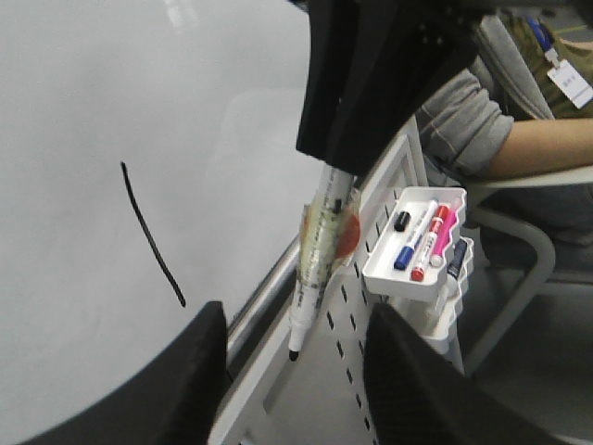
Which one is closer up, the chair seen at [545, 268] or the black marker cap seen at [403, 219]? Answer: The black marker cap.
